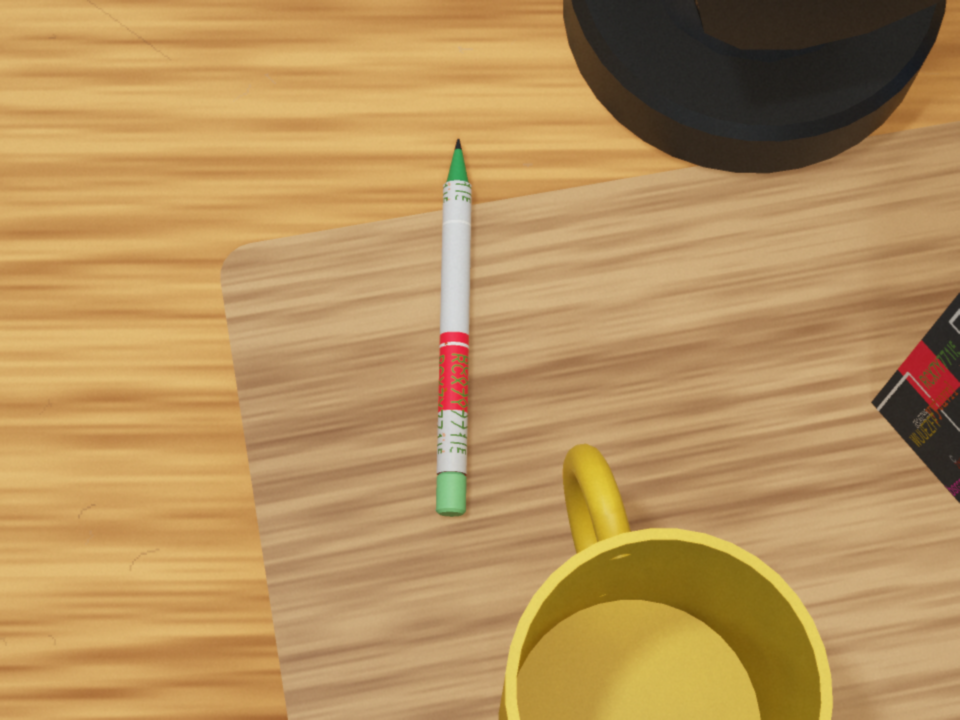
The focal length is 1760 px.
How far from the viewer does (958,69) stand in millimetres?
635

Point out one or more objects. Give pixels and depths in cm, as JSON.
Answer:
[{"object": "mug", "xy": [659, 625], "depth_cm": 56.8}]

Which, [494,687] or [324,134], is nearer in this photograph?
[494,687]

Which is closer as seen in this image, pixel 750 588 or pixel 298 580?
pixel 750 588

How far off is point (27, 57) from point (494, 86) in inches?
6.63

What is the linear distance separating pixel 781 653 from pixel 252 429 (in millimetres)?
194

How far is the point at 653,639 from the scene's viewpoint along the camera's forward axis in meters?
0.57

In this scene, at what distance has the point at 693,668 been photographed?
0.56 metres

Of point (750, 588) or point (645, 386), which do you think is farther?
point (645, 386)

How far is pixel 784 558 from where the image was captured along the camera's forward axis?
0.58 m

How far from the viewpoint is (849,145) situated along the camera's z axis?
2.018ft

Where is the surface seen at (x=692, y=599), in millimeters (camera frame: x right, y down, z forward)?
(66, 75, 548)

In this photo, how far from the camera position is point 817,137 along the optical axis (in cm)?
59.2

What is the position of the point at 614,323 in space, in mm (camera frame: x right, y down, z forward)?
(46, -13, 603)

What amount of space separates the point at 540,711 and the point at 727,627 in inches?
2.57

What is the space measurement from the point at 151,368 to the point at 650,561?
19.4 centimetres

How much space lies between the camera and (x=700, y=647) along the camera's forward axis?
0.57 meters

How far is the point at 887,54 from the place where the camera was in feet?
1.95
